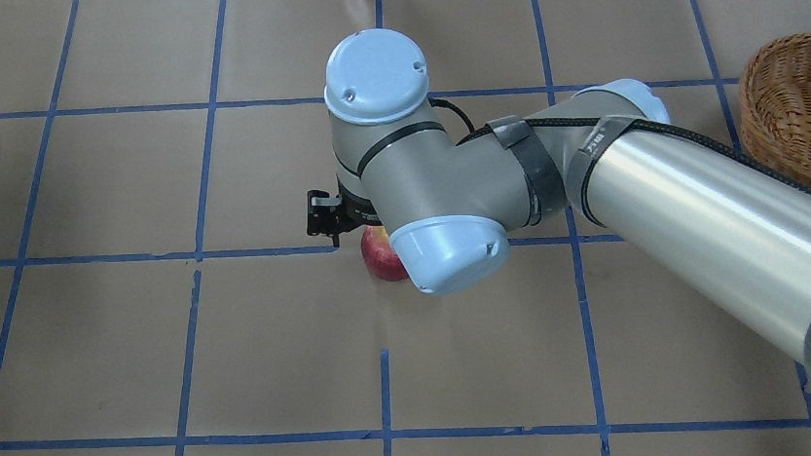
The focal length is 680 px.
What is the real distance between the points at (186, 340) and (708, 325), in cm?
63.6
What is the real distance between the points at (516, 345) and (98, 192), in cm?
59.9
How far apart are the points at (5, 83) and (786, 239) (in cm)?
106.6
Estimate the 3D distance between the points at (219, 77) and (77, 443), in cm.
54.4
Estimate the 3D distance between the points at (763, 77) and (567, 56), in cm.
25.9
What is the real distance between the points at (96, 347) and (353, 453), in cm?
35.0
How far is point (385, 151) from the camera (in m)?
0.490
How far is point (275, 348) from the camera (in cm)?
83.5
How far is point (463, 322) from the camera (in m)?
0.835
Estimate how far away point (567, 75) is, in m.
0.980
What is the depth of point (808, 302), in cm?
31.7
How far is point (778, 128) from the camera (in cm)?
90.0
